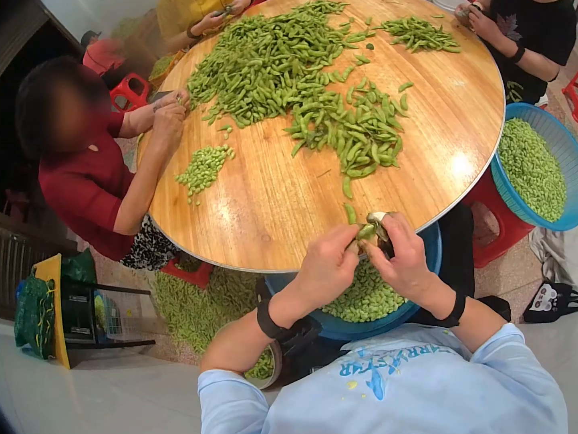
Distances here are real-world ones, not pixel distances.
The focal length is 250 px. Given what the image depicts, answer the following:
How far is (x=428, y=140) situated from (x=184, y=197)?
21.51 inches

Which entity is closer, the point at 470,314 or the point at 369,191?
the point at 470,314

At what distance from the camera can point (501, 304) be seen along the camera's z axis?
29.22 inches

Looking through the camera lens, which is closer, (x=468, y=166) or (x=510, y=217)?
(x=468, y=166)

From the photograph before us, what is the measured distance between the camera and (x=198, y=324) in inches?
48.49

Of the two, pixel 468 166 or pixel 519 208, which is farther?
pixel 519 208

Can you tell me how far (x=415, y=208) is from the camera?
14.79 inches

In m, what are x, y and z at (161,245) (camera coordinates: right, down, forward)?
(-0.472, 0.103, 0.812)

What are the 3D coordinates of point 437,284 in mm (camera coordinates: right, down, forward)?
(204, 97, 290)

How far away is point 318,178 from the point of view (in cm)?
45.1

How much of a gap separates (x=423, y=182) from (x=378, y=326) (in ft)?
1.05

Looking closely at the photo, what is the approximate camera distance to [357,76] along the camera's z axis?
1.615 feet

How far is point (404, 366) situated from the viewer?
0.24 meters

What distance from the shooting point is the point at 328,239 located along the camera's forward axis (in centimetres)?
29.5

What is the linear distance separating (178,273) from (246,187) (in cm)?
112.2

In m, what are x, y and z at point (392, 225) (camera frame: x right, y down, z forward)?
(0.128, 0.010, 0.288)

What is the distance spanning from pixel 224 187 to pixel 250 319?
0.30 meters

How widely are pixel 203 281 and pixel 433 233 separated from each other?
46.65 inches

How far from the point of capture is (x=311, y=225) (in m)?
0.43

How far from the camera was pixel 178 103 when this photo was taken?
587 millimetres

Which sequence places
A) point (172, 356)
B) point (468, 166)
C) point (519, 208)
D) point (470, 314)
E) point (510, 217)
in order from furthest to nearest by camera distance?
point (172, 356)
point (510, 217)
point (519, 208)
point (468, 166)
point (470, 314)

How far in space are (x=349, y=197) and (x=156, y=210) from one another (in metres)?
0.49

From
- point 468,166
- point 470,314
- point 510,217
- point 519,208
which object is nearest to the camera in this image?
point 470,314
